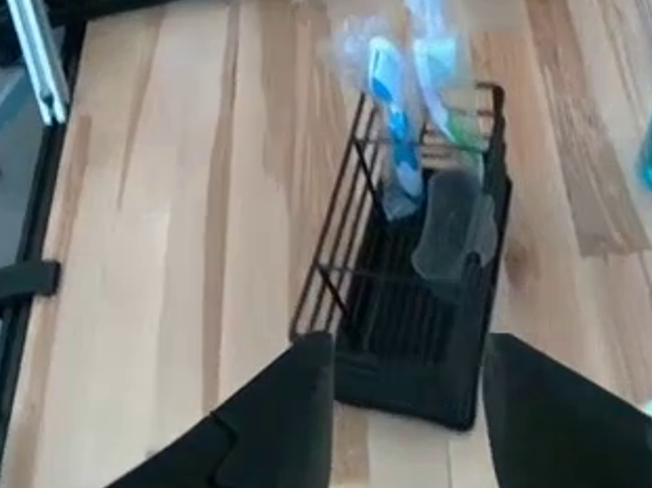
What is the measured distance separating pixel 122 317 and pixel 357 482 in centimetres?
19.2

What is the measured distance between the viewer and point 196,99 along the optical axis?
0.528 meters

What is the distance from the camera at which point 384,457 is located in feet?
1.208

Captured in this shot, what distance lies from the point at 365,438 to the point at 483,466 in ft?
0.212

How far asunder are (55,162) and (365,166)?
28.7cm

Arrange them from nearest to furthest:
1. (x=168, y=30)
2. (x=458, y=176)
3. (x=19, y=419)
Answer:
(x=458, y=176), (x=19, y=419), (x=168, y=30)

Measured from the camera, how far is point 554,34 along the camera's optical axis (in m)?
0.471

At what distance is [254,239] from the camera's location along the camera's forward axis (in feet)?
1.492

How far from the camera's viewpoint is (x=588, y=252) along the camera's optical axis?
393mm

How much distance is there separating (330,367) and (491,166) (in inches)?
10.05

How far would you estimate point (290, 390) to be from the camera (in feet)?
0.268

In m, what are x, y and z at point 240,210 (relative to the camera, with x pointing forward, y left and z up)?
(0.469, 0.058, 0.023)

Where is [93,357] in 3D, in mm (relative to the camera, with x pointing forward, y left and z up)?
(445, 151, -73)

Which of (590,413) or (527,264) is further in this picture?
(527,264)

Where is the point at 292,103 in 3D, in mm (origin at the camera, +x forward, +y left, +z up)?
(501, 24, 103)

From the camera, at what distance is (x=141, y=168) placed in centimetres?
51.0

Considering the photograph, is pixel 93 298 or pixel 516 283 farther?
pixel 93 298

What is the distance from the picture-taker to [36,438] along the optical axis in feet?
1.404

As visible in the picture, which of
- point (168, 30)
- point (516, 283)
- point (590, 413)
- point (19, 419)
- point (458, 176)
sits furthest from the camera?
point (168, 30)

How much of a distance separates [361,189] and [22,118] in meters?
1.668

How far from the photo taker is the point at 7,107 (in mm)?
1783

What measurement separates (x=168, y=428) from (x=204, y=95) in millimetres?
255
